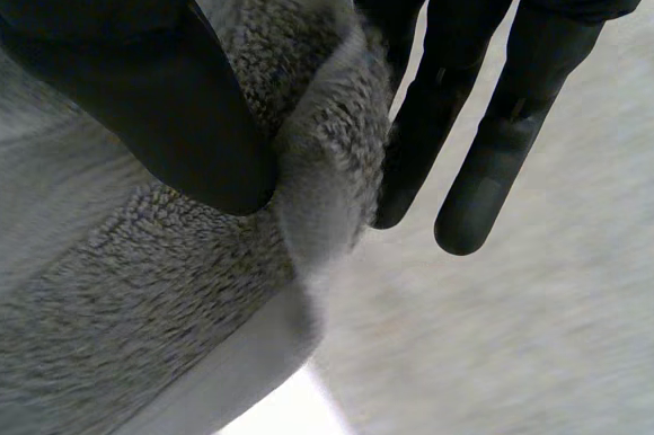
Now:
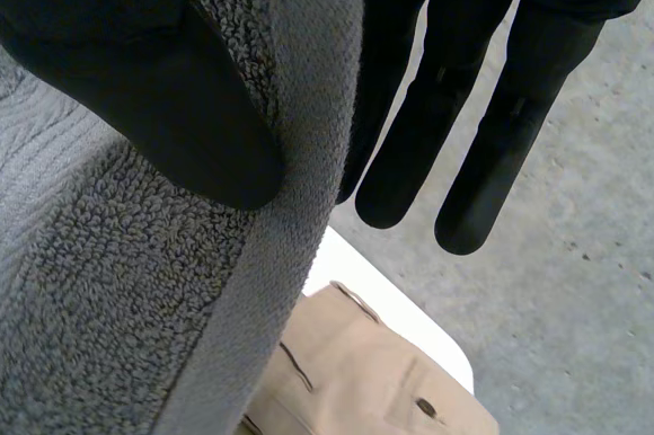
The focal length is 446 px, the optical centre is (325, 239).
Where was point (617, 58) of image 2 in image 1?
[580, 278]
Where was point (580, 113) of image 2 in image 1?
[535, 317]
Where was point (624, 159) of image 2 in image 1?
[565, 373]
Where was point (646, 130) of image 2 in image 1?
[592, 353]
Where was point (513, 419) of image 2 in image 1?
out of view
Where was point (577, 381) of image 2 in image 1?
out of view
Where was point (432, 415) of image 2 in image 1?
out of view
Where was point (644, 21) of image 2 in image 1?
[610, 255]
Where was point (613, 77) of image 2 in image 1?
[573, 295]
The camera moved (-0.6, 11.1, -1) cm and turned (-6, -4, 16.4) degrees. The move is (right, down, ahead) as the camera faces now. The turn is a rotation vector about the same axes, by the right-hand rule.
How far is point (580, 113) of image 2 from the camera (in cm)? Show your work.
Same point in image 1: (535, 317)
Lens distortion: small
With the camera's turn undone = (535, 317) rotated by (6, 4, -16.4) degrees = (580, 204)
Shift in y = 204 - 113 = 91 px
Pixels from centre = 204 - 239 = -35 px
Depth = (focal length × move down - pixels from centre × move ahead) / shift = (446 × 11.1 - (-35) × (-1)) / 91 = (4950.6 - 35) / 91 = 4915.6 / 91 = 54.0 cm
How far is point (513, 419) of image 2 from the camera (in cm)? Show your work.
Same point in image 1: out of view, so can't triangulate
Depth by eye ≈ 66.5 cm
